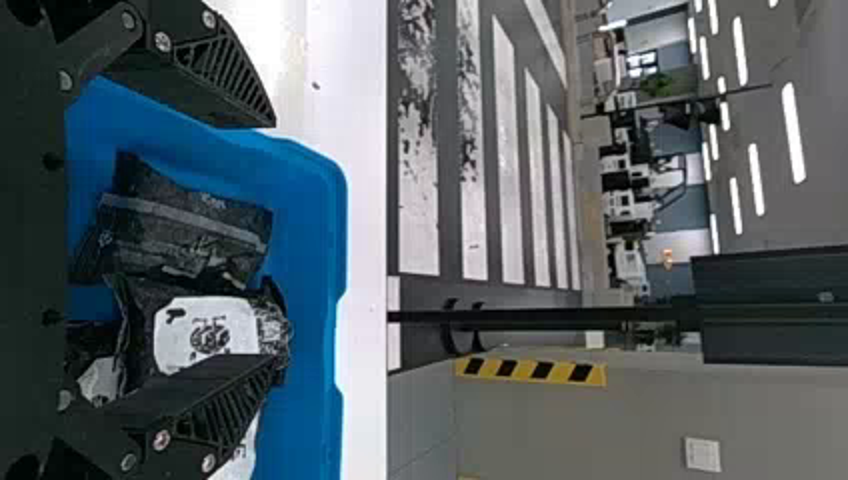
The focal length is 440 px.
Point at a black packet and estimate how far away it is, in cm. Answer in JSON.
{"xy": [173, 233], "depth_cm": 29.1}
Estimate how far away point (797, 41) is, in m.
4.470
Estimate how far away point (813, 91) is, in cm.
422.3
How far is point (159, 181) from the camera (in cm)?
28.7
